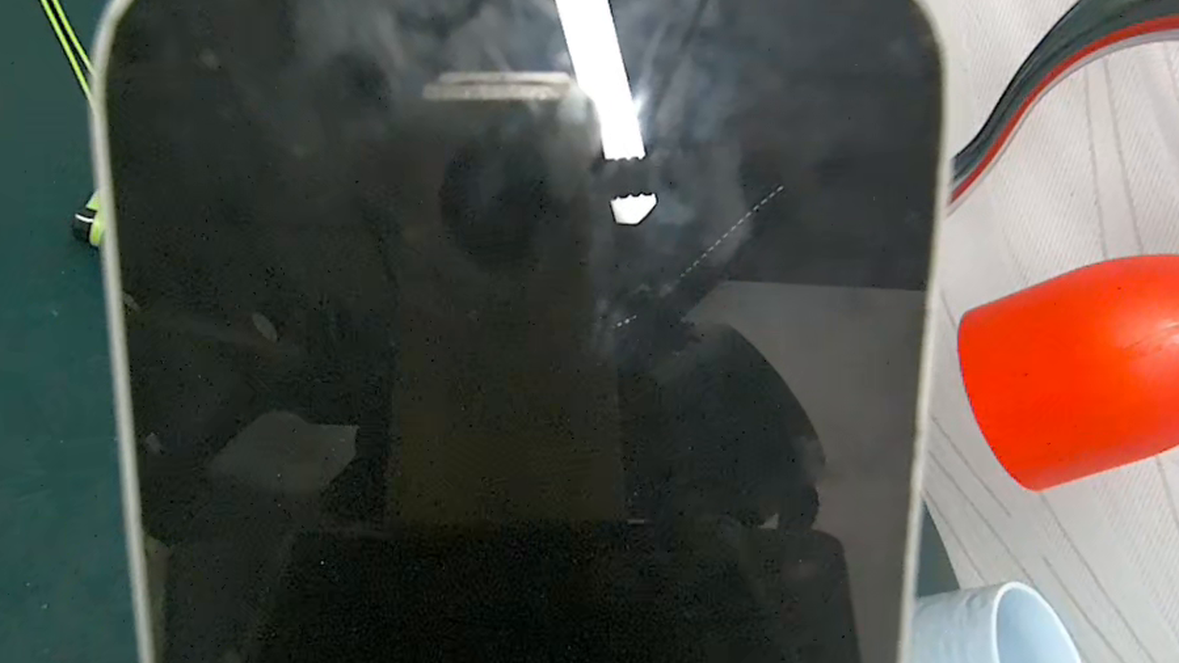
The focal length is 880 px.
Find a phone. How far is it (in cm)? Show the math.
Position in the image: (665, 219)
Edges: (140, 573), (911, 567)
Size in the image = √((911 − 140)² + (573 − 567)²) = 771 px
Real size ≈ 8.4 cm
Depth = focal length × real size ÷ size in the image = 880 × 8.4 ÷ 771 = 9.6 cm
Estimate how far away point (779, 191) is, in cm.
9.0
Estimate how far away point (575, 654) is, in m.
0.097
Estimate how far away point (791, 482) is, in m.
0.095
